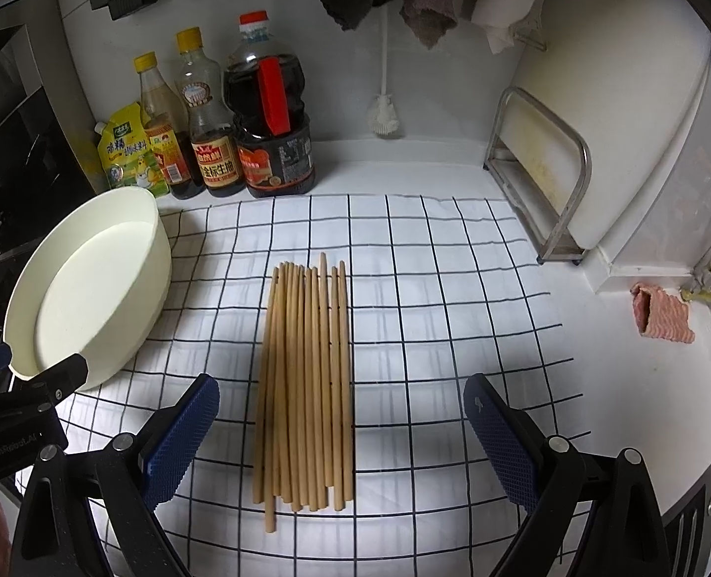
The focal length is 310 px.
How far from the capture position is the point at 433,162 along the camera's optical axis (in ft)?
1.506

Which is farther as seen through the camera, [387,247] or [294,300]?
[387,247]

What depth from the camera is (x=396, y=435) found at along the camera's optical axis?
0.230 metres

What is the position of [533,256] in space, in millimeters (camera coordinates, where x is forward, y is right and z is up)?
(317, 211, 39)

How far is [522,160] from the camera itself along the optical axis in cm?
35.2

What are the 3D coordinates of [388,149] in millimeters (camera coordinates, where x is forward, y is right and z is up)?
(442, 53, 217)

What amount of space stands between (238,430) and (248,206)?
26.8 cm

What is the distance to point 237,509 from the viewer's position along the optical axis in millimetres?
186

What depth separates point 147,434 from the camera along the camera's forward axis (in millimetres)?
63

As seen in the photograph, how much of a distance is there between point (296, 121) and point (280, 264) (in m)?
0.180

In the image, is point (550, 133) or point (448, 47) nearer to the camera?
point (550, 133)

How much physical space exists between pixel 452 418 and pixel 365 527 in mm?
118

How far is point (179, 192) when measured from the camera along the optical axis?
40.2 cm

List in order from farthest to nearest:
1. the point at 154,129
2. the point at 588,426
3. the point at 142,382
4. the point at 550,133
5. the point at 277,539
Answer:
1. the point at 154,129
2. the point at 550,133
3. the point at 142,382
4. the point at 588,426
5. the point at 277,539

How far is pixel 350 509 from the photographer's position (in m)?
0.192

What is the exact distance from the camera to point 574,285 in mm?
319

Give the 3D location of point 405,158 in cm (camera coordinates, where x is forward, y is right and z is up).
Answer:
(45.3, 8.0, 20.8)

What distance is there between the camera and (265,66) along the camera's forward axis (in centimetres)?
24.8

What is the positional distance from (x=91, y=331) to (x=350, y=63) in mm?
471

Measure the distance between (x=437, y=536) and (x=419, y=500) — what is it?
37 millimetres

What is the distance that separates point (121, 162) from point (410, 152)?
48.5 centimetres

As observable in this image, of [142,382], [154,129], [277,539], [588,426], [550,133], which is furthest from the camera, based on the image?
[154,129]

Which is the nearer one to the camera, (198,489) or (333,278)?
(198,489)
